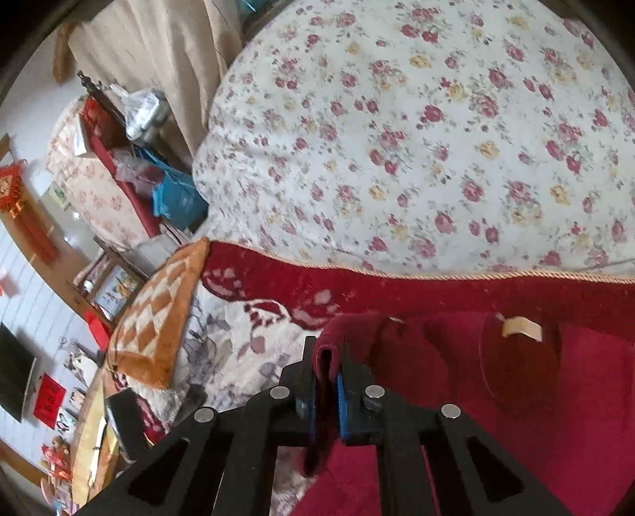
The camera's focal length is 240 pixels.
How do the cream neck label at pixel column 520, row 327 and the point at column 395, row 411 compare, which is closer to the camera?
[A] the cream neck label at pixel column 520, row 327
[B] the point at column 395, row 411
B
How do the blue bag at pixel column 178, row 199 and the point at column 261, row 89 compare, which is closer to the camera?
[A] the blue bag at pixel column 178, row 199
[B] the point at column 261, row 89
B
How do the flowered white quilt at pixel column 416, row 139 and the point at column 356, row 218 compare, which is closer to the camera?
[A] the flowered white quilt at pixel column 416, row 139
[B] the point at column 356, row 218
A
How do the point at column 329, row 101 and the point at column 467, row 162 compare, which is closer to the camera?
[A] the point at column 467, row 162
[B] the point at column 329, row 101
A
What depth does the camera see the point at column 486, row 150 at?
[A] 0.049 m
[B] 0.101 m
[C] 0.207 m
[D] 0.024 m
C
